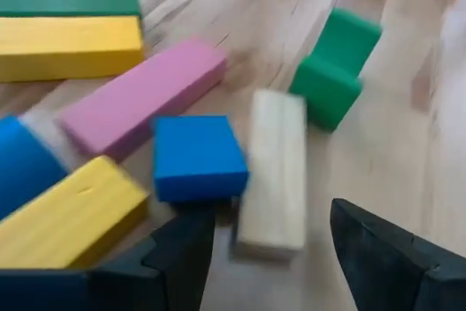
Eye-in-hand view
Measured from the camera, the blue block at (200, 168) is 0.09m away.
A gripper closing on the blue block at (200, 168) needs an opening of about 0.03m.
